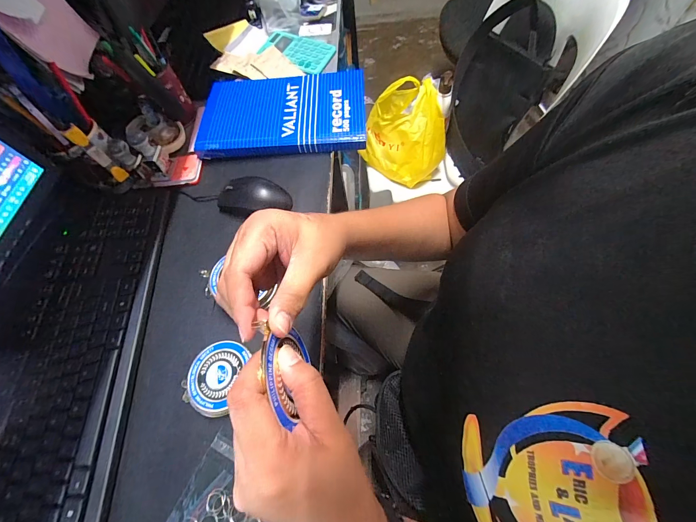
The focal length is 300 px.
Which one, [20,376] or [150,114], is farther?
[150,114]

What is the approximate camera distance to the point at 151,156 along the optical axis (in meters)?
0.48

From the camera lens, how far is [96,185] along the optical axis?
0.49 metres

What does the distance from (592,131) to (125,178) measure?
0.59 metres

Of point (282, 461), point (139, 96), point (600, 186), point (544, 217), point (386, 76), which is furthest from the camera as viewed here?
point (386, 76)

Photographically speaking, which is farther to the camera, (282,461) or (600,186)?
(600,186)

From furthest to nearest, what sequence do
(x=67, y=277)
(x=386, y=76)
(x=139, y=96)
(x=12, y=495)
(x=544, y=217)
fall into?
(x=386, y=76)
(x=139, y=96)
(x=67, y=277)
(x=12, y=495)
(x=544, y=217)

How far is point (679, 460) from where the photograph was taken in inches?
4.96

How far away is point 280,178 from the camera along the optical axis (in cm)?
49.9

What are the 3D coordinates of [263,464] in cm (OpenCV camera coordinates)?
(-4.2, 10.0, 15.0)

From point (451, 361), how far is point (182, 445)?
298 mm

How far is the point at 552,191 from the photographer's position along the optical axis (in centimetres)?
20.9

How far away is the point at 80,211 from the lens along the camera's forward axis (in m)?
0.46

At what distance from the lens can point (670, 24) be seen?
0.86 meters

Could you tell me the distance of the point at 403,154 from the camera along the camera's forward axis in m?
0.76

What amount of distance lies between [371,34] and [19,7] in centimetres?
186.1

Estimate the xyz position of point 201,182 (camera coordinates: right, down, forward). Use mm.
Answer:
(-243, -132, 503)

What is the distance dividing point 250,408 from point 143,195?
0.47m

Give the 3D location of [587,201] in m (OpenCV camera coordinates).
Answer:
(0.148, -0.037, 0.187)

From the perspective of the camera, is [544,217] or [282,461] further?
[544,217]

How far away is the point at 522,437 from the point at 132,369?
40.7 centimetres

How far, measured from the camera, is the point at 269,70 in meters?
0.59

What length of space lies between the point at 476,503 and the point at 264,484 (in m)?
0.13
